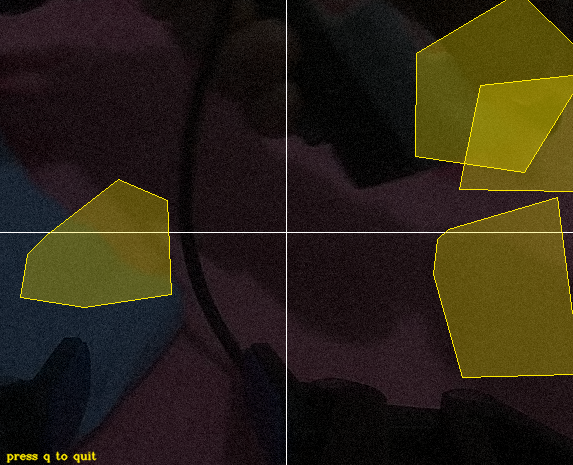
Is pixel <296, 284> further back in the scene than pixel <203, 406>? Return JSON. {"answer": true}
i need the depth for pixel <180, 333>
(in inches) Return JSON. {"answer_in": 7.1}
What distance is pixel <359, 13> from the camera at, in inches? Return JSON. {"answer_in": 5.4}
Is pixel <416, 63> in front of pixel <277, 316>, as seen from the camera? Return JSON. {"answer": true}
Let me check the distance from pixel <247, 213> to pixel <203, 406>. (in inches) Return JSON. {"answer_in": 3.2}
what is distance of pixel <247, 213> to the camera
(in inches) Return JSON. {"answer_in": 8.8}
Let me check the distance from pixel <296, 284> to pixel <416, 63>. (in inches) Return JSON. {"answer_in": 3.7}
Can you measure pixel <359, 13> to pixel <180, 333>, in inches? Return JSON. {"answer_in": 4.1}
